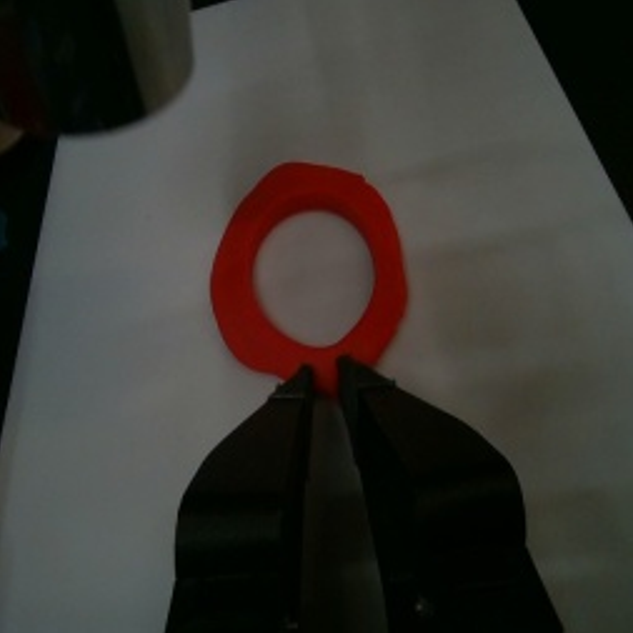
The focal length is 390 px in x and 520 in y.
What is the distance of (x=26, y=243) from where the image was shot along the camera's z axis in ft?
0.661

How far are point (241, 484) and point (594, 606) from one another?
0.364 feet

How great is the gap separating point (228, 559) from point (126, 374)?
0.117 metres

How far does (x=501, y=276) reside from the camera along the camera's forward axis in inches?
6.09

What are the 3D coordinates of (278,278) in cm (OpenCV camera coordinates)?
(-1.6, -1.2, 17.0)

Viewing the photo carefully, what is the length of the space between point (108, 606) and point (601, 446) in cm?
17.2

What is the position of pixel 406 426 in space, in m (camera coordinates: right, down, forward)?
(0.021, 0.020, 0.093)

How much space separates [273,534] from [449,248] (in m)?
0.123

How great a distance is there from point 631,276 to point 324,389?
0.122 meters

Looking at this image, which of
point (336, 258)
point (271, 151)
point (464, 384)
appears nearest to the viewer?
point (464, 384)

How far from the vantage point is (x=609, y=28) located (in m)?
0.194

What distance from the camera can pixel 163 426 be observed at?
6.07 inches

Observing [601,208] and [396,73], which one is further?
[396,73]

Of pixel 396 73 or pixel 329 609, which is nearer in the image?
pixel 329 609

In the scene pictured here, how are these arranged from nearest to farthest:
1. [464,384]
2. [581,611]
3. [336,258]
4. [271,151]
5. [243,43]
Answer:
[581,611] < [464,384] < [336,258] < [271,151] < [243,43]

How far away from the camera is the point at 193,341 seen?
6.53 inches

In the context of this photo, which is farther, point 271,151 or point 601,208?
point 271,151

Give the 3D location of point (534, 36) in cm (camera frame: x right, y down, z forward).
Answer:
(11.2, -10.8, 19.9)

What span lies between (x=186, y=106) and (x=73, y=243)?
8.2 centimetres

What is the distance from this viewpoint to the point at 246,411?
151mm

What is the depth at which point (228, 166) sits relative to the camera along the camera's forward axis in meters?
0.198

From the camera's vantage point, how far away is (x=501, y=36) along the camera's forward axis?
20.2 cm

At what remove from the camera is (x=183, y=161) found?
20.4 centimetres
